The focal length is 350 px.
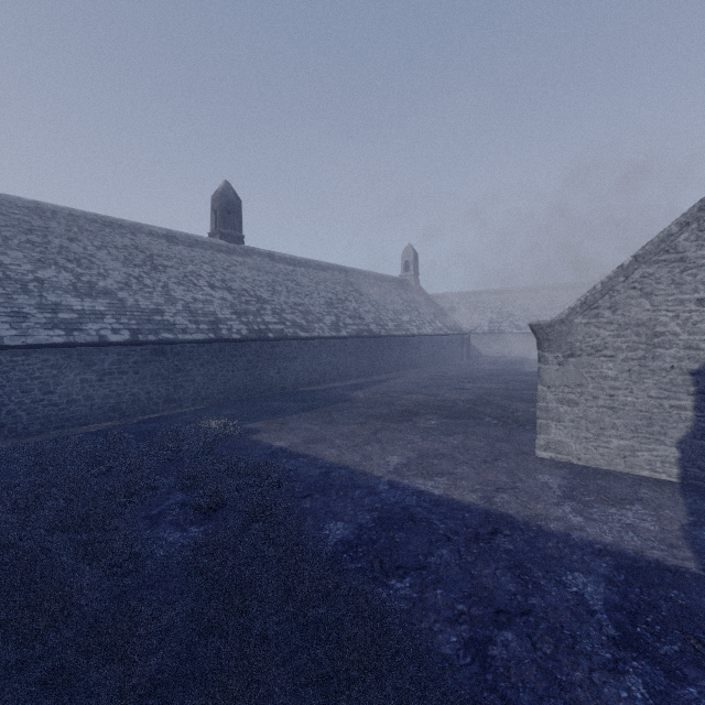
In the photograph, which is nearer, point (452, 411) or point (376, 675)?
point (376, 675)

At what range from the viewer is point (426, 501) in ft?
21.2

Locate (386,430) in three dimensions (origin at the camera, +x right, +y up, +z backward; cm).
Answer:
(107, -247, -1120)

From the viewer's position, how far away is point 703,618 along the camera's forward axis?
380cm

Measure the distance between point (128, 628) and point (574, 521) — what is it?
6.24m

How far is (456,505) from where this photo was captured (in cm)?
633

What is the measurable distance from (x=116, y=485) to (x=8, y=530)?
5.91 ft

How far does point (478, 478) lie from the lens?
294 inches

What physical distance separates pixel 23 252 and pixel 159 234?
281 inches

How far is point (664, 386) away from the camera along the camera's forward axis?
7223mm

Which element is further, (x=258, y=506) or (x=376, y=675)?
(x=258, y=506)

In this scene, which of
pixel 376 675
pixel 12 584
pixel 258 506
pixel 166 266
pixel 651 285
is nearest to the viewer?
pixel 376 675

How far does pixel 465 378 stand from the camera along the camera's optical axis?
23.2m

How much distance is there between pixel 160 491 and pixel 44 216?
15795 millimetres

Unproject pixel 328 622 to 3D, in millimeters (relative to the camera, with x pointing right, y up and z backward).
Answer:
(-233, -2663, -3471)

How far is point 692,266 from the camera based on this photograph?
6.89 m

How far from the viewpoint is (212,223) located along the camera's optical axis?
23297 millimetres

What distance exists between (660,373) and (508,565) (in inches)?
217

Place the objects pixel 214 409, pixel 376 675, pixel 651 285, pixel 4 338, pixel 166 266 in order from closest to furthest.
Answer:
pixel 376 675 → pixel 651 285 → pixel 4 338 → pixel 214 409 → pixel 166 266

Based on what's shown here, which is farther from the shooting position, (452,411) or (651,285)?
(452,411)

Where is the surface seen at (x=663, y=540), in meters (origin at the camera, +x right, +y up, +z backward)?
(4.60, -2.78, -5.21)

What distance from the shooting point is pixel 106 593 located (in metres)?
4.06

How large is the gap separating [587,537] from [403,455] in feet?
13.9
